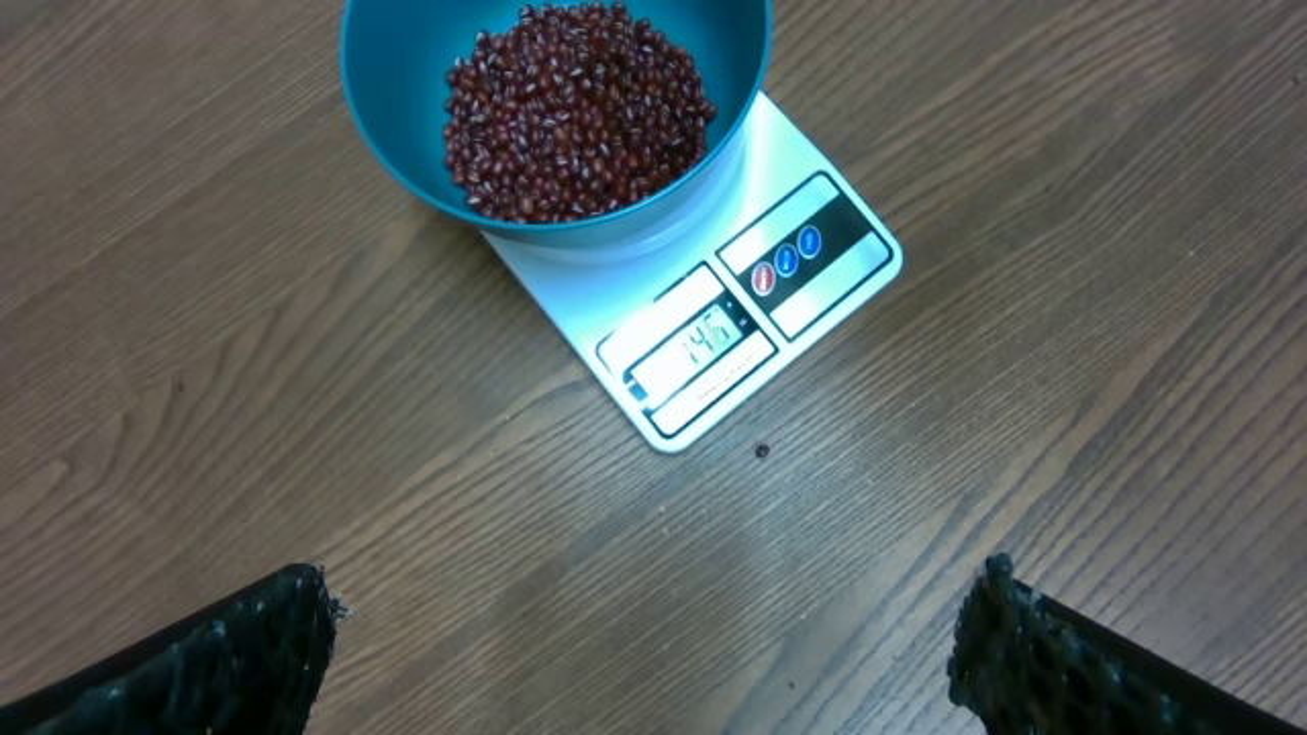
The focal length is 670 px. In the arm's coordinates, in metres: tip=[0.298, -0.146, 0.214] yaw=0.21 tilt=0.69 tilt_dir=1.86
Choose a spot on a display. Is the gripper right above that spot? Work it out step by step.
Display: at (695, 335)
Going straight down, the gripper lands at: (682, 549)
Error right in the image ≈ 0.006 m
Error up in the image ≈ 0.097 m
Image right, in the arm's axes = (cos(yaw), sin(yaw)) = (cos(0.21), sin(0.21)) = (0.978, 0.208)
Image up, in the arm's axes = (-sin(yaw), cos(yaw)) = (-0.208, 0.978)
Move = error right × image right + error up × image up = 0.006 × (0.978, 0.208) + 0.097 × (-0.208, 0.978) = (-0.014, 0.096) m
Goal = tip + move = (0.298, -0.146) + (-0.014, 0.096) = (0.284, -0.050) m
Length of the move = √((-0.014)² + 0.096²) = 0.097 m
Lined up (within 0.02 m)? 0.097 ≥ 0.02, so no
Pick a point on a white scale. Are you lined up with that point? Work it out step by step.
White scale: at (830, 258)
Going straight down, the gripper lands at: (682, 549)
Error right in the image ≈ 0.071 m
Error up in the image ≈ 0.134 m
Image right, in the arm's axes = (cos(yaw), sin(yaw)) = (cos(0.21), sin(0.21)) = (0.978, 0.208)
Image up, in the arm's axes = (-sin(yaw), cos(yaw)) = (-0.208, 0.978)
Move = error right × image right + error up × image up = 0.071 × (0.978, 0.208) + 0.134 × (-0.208, 0.978) = (0.042, 0.146) m
Goal = tip + move = (0.298, -0.146) + (0.042, 0.146) = (0.340, 0.000) m
Length of the move = √(0.042² + 0.146²) = 0.152 m
Lined up (within 0.02 m)? 0.152 ≥ 0.02, so no
